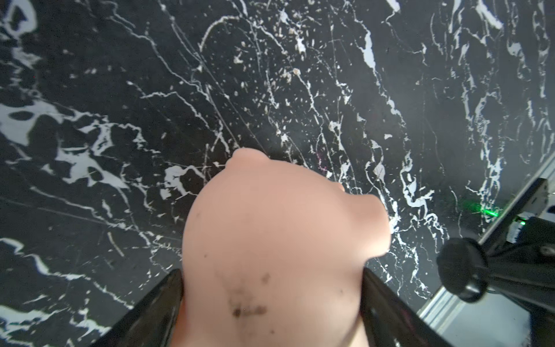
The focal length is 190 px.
Q1. depth from camera for the surface at (133,82)
Tell me briefly.
A1. 0.116 metres.

Q2. From where this photo was taken, how far away is the surface at (390,142)? Tell me briefly.
A2. The camera is 0.202 metres from the surface at (390,142).

Q3. Is the surface at (135,197) more distant from the camera than 0.05 metres?
A3. yep

Q4. Can you tell how far the surface at (223,153) is from the camera? Tell me briefly.
A4. The depth is 0.144 metres.

Q5. How far is the surface at (98,124) from me, looking through this camera? Tell me briefly.
A5. 0.114 metres from the camera.

Q6. What distance separates the surface at (99,211) from the camera? Tell me briefly.
A6. It's roughly 0.124 metres from the lens.

Q7. How far away from the viewer does the surface at (265,52) sit? Tell me briefly.
A7. About 0.138 metres.

